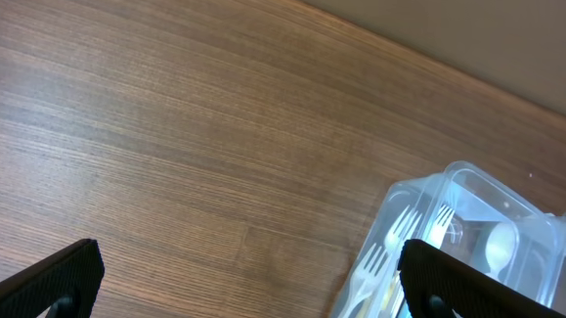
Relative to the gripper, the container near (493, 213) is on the right.
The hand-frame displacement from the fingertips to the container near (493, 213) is 260 mm to the right, 147 mm down and 202 mm forward.
